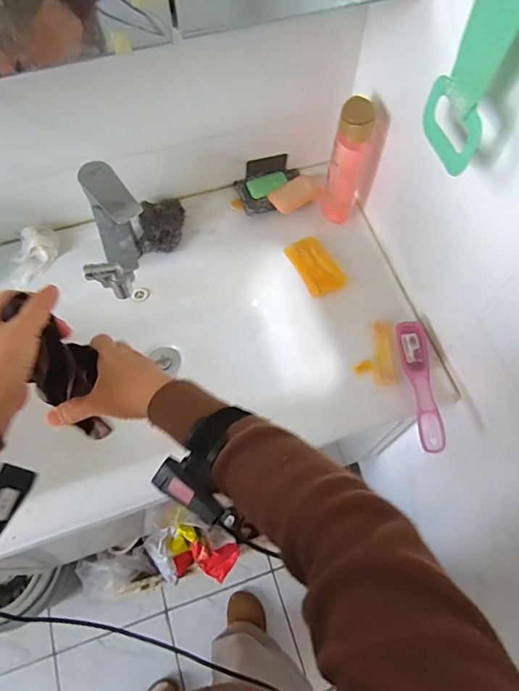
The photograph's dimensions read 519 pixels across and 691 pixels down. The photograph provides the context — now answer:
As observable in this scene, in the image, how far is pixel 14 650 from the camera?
1239 mm

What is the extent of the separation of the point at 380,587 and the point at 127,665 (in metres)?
1.257

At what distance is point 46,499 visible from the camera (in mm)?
622

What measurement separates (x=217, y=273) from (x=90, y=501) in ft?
1.374

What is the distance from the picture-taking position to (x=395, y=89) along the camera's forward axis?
638 millimetres

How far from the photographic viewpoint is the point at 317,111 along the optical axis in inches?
29.52

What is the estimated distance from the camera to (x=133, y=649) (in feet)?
4.084

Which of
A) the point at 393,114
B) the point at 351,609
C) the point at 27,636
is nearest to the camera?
the point at 351,609

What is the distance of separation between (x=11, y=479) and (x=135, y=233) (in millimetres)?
481

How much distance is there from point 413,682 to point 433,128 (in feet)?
1.597

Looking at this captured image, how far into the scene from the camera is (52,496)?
2.044 ft

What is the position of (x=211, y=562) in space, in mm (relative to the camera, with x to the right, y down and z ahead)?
(-107, 482, 1049)

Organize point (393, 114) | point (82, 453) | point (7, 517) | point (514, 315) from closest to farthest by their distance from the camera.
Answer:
point (7, 517) < point (514, 315) < point (393, 114) < point (82, 453)

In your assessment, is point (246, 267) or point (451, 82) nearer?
point (451, 82)

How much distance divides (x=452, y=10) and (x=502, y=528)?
2.311 ft

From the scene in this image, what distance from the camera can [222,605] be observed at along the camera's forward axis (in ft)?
4.197

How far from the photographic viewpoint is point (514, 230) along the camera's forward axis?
1.616 ft

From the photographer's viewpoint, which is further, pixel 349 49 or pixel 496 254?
pixel 349 49

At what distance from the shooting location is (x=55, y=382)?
0.485 metres

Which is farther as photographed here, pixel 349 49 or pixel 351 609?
pixel 349 49

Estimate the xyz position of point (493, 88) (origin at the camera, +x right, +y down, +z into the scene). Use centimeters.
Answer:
(22.7, -25.0, 45.9)

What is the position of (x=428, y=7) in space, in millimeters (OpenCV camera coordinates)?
(183, -366, 512)

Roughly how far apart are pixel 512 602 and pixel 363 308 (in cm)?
51.3
